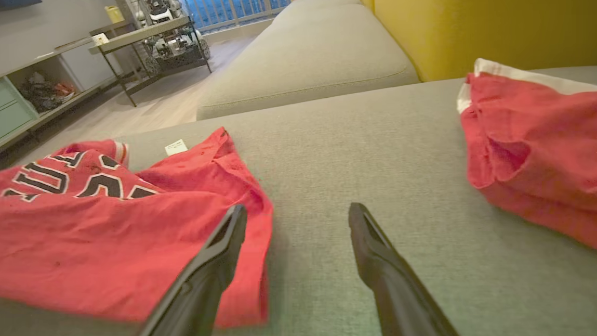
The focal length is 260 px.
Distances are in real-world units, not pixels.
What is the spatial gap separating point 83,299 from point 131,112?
2.03 m

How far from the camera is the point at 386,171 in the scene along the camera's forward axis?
22.8 centimetres

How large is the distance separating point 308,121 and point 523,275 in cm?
25.2

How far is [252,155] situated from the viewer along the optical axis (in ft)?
0.96

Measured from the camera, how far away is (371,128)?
287 millimetres

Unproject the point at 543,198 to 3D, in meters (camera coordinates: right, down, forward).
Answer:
(0.149, 0.019, 0.155)

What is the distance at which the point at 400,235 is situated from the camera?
0.18m

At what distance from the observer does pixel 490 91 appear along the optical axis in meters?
0.22

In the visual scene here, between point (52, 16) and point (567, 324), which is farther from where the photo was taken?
point (52, 16)

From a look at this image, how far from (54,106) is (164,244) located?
2459 mm

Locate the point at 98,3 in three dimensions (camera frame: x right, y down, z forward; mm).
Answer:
(-2036, -1679, 2487)

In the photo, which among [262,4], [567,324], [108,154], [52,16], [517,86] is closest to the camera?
[567,324]

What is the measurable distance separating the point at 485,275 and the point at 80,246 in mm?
255

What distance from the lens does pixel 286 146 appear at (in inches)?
11.54

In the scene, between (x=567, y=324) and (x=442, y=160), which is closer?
(x=567, y=324)

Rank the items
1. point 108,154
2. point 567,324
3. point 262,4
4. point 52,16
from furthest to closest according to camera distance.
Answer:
point 262,4, point 52,16, point 108,154, point 567,324

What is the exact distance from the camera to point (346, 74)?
1.931 feet

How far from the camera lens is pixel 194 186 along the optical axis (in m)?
0.25

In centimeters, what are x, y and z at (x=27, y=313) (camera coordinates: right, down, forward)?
(-22.4, 12.0, 19.5)

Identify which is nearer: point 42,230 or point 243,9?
point 42,230

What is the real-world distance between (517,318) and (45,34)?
3149 mm

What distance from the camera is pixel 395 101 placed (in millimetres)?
328

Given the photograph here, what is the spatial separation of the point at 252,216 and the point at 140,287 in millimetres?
85
